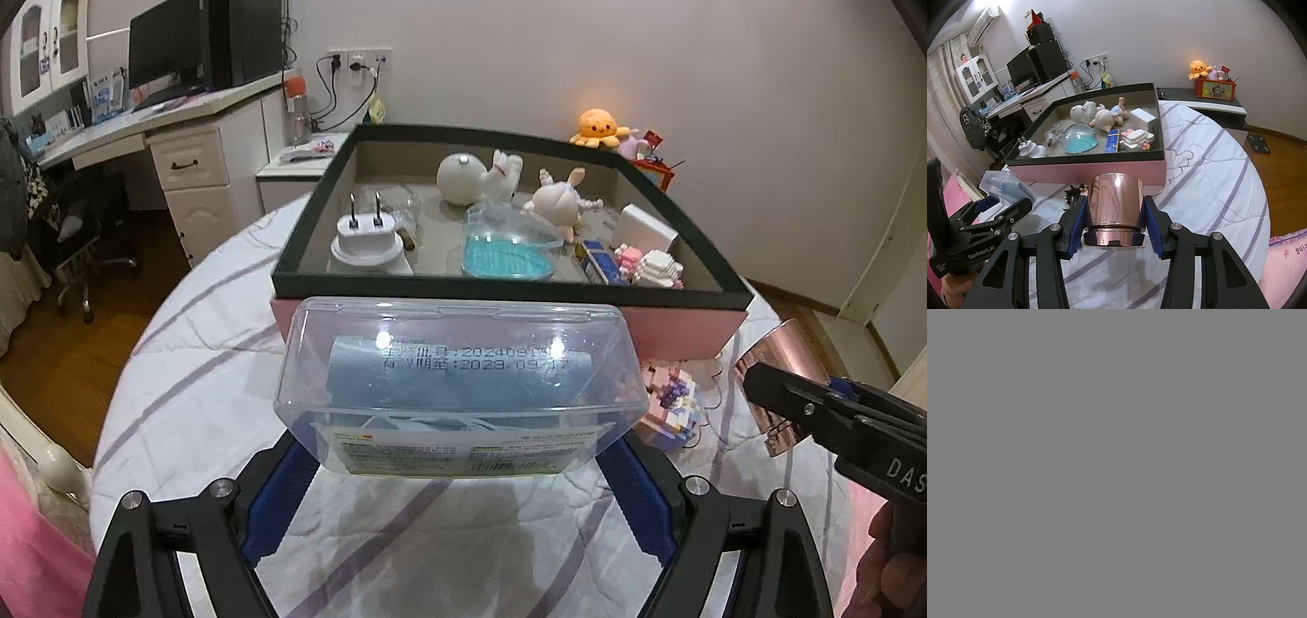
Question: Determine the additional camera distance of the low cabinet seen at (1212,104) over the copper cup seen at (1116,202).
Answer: 28.1 inches.

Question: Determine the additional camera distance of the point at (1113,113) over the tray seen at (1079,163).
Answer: 3.5 inches.

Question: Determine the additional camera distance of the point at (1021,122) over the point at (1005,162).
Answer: 54.4 inches.

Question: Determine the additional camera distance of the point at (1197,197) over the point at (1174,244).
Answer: 3.6 inches.

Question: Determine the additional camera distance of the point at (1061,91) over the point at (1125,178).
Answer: 39.1 inches.

